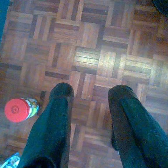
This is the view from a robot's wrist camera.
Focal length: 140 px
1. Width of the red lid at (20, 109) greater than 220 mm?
nope
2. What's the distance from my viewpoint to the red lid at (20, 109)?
57.3 cm
